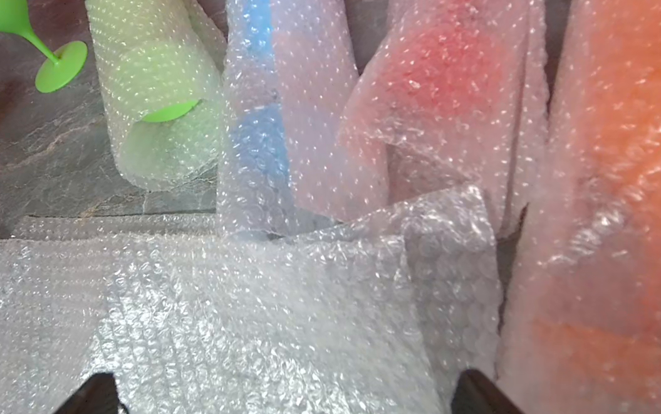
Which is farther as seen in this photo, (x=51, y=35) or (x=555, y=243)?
(x=51, y=35)

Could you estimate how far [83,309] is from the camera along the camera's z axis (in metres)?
0.297

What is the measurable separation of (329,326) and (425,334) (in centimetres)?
4.3

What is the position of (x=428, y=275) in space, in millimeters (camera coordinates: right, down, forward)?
(38, 25, 181)

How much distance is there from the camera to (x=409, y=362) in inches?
7.46

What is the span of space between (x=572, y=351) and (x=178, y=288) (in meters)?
0.222

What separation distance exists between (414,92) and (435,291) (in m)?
0.081

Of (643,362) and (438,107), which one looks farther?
(438,107)

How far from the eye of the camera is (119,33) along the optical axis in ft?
0.987

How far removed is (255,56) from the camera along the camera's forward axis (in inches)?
9.86

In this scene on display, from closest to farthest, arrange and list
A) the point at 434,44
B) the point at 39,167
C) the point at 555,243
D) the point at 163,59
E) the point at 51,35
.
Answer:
the point at 555,243 → the point at 434,44 → the point at 163,59 → the point at 39,167 → the point at 51,35

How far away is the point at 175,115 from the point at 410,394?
0.899ft

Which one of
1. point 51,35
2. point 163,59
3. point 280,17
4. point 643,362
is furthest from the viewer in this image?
point 51,35

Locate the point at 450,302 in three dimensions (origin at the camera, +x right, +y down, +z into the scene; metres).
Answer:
(0.046, 0.034, 0.179)

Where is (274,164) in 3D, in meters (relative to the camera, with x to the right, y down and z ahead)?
(-0.030, -0.021, 0.215)

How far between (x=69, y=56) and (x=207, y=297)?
372mm

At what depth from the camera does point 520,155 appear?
198 mm

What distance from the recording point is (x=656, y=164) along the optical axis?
0.167 m

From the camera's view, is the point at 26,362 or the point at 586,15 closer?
the point at 586,15

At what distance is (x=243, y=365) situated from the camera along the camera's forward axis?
0.251 metres

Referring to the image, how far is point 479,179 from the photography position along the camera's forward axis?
19.0 centimetres

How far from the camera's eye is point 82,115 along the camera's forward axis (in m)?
0.404

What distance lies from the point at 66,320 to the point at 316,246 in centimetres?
22.2
